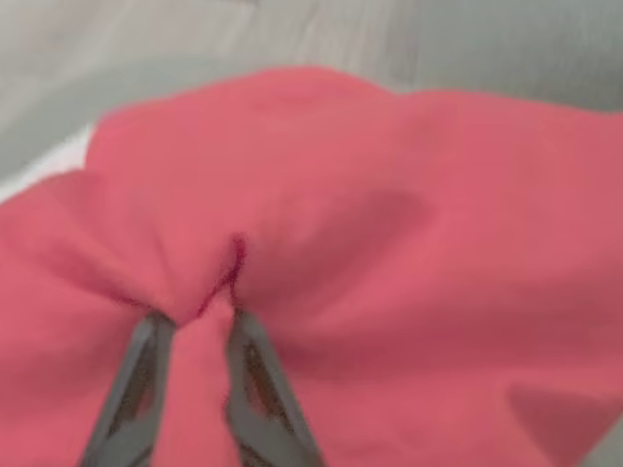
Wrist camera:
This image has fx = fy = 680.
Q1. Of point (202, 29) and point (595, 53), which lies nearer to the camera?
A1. The closer one is point (595, 53).

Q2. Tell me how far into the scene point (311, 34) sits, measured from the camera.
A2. It's 1100 mm away.

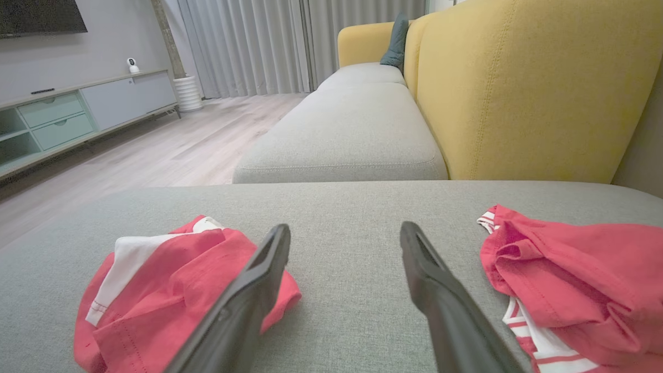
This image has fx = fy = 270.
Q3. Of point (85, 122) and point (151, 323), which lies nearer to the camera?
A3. The closer one is point (151, 323).

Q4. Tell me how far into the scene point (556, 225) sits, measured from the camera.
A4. It's 271 mm away.

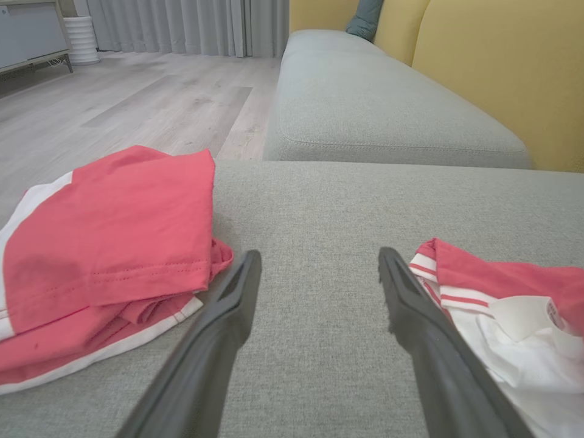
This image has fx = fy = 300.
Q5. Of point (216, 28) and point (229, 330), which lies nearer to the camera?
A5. The closer one is point (229, 330).

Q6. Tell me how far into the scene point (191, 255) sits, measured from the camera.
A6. It's 194 mm away.

